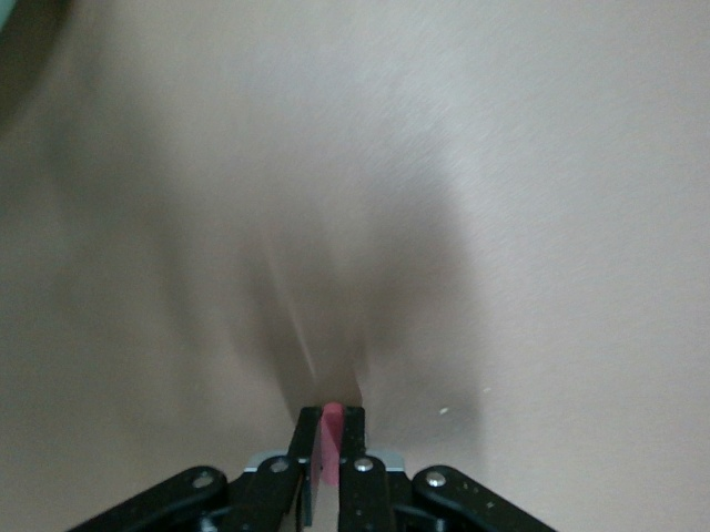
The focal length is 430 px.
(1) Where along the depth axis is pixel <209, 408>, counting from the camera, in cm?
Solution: Looks like 16.0 cm.
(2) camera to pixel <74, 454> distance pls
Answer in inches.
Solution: 6.5 in from the camera.
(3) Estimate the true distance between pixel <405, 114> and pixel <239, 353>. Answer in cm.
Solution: Roughly 10.1 cm in a straight line.
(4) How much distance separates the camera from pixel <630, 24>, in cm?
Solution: Approximately 13.3 cm.
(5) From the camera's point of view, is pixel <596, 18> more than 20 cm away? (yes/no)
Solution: No
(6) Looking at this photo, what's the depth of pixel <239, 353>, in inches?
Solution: I'd say 6.1 in.
